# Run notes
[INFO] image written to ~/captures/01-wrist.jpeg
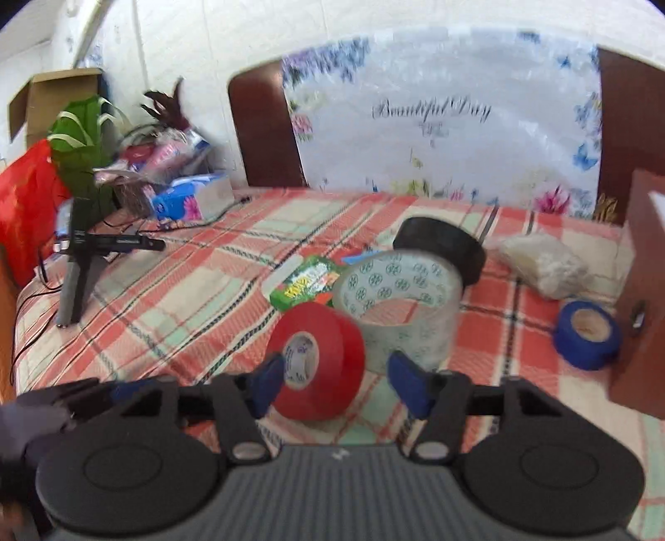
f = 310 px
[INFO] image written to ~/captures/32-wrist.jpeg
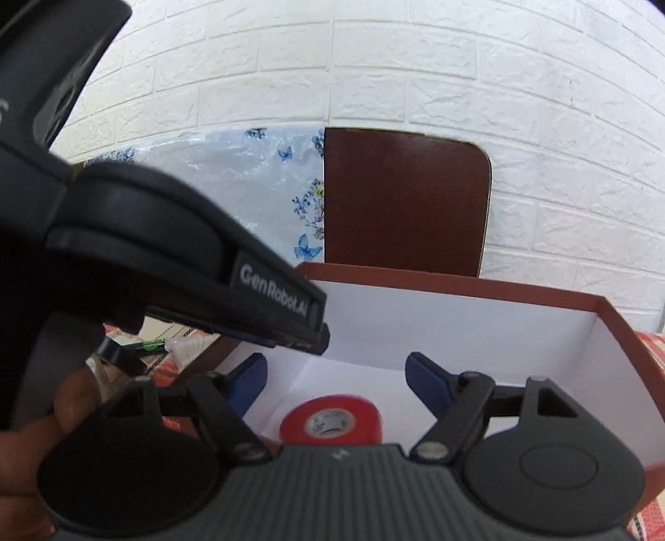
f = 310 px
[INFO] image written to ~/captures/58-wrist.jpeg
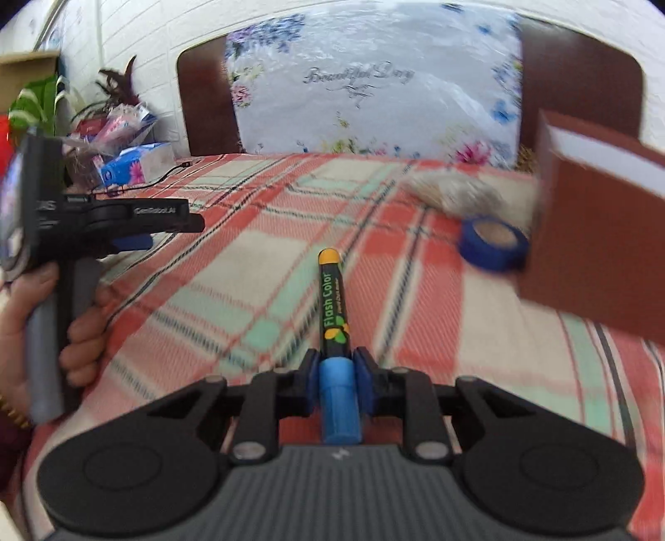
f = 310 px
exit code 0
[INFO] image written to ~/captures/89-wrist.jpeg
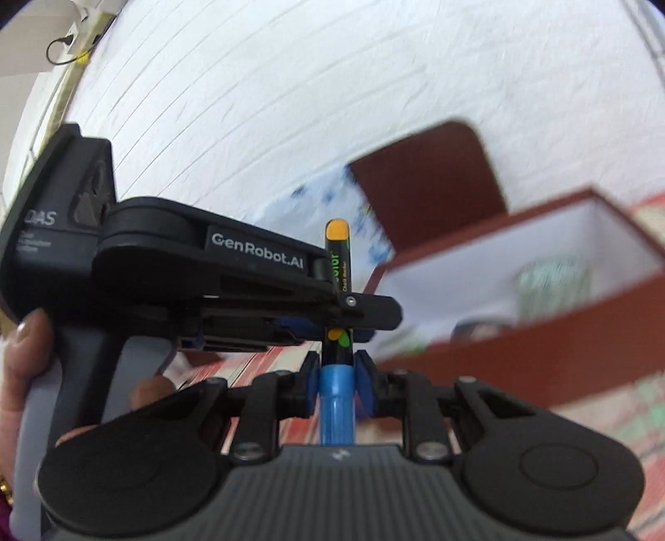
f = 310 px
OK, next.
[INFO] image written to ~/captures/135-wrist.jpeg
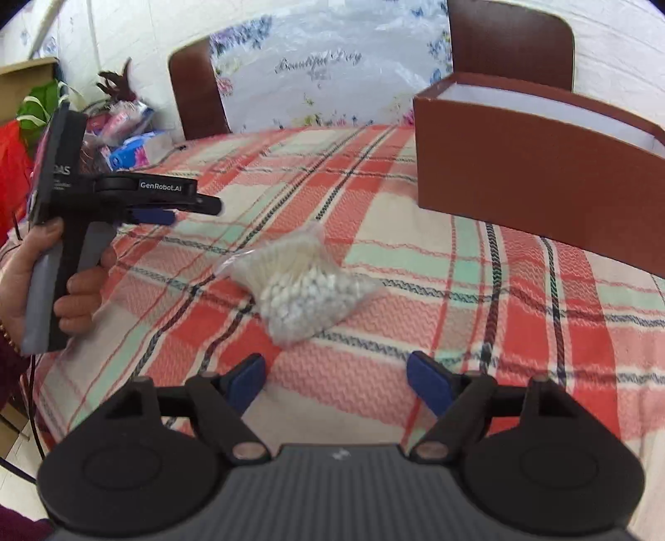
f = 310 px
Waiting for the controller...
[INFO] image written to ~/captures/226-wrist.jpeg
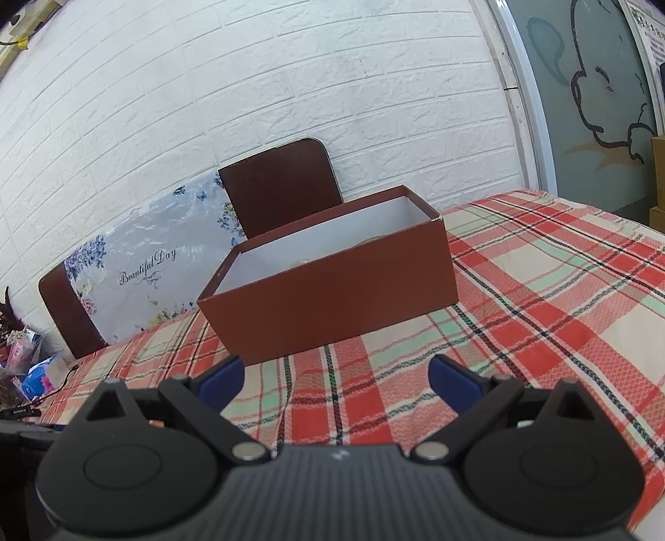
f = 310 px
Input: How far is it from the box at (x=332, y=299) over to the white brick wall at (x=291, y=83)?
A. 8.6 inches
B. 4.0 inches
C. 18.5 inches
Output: C
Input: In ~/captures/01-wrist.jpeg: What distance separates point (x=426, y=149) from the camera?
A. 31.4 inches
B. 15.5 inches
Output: B
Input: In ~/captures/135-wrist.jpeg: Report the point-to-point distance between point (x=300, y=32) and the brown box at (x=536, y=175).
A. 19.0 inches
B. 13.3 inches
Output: A
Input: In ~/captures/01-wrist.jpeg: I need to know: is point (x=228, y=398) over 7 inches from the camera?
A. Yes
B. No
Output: B
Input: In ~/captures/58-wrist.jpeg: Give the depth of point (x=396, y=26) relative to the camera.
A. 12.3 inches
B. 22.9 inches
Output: A
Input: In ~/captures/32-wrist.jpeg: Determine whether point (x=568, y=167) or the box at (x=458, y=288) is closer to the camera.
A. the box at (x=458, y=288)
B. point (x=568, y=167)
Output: A
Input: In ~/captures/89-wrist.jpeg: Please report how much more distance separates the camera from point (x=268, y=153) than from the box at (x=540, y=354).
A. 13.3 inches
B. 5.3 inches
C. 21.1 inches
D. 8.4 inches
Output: A
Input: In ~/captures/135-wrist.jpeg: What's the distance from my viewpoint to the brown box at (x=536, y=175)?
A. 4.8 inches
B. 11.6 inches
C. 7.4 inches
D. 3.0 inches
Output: C
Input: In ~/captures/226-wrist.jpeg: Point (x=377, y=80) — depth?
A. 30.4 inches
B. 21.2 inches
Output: B
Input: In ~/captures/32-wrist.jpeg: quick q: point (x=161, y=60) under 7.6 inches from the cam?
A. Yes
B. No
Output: B
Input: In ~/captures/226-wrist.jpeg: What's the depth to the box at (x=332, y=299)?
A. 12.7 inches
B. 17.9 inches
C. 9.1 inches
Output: A
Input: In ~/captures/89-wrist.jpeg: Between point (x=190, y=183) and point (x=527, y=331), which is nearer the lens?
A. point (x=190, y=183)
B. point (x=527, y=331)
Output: B
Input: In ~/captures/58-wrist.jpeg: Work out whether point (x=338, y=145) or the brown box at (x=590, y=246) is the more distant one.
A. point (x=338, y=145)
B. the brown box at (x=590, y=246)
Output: A
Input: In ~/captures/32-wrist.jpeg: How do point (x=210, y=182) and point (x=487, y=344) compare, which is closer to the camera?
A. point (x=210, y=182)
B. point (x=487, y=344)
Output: B
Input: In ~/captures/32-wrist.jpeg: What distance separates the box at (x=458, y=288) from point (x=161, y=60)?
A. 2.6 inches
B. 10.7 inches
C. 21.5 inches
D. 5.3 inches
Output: C
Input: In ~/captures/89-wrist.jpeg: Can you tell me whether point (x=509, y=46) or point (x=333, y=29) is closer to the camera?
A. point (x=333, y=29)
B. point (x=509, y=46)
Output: B
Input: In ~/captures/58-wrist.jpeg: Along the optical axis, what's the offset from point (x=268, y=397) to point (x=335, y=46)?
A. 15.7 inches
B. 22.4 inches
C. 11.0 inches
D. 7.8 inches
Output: C
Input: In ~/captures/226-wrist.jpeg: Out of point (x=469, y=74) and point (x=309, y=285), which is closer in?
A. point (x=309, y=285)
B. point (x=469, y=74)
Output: A
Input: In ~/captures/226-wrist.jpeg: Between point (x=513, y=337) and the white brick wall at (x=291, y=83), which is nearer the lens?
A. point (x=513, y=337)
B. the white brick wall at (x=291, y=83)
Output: A
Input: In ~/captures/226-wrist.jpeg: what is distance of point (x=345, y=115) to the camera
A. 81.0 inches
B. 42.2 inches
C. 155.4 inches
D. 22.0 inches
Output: D
